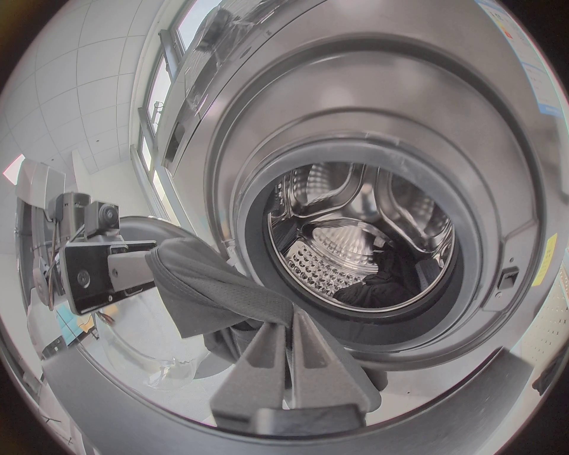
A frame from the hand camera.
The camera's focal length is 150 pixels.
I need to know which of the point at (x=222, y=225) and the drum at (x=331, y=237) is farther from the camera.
drum at (x=331, y=237)

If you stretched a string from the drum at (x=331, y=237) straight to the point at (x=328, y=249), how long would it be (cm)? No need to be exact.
5

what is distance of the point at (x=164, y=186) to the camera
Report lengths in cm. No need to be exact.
213

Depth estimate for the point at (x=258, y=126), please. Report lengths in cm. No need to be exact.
13

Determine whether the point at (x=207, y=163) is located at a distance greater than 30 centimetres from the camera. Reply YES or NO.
NO.

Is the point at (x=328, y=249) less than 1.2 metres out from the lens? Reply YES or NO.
YES.

